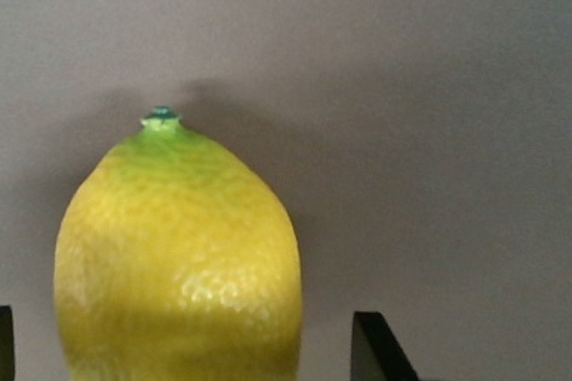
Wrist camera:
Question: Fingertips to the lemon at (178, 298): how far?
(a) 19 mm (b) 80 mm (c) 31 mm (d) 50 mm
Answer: (d) 50 mm

